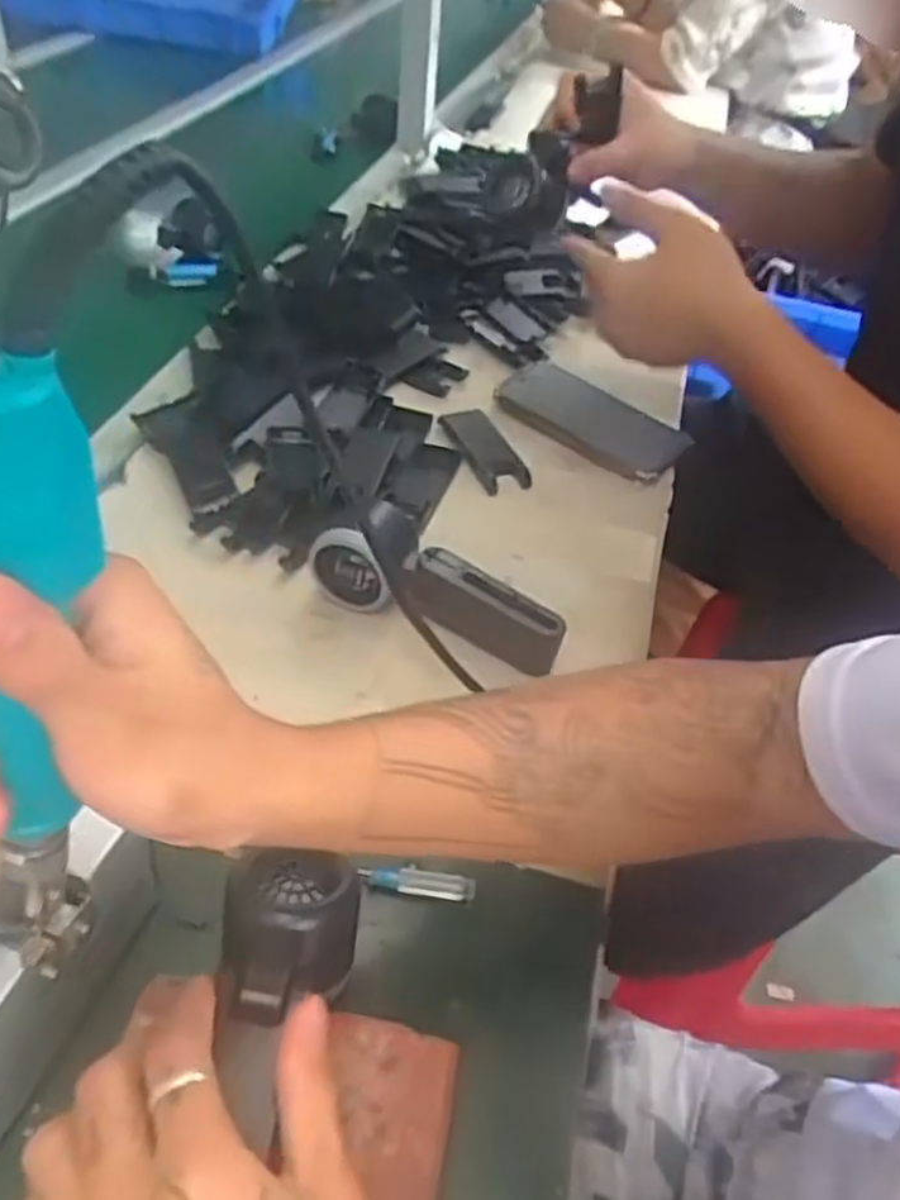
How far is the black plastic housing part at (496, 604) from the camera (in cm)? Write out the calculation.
Opposite edges: (408, 567), (557, 652)
Physical size ~ 11.0 cm
Size in the image = sqrt((557 - 408)**2 + (652 - 567)**2) = 172 px
Focal length ~ 910 px
Depth = focal length * physical size / size in the image = 910 * 11.0 / 172 = 58.2 cm
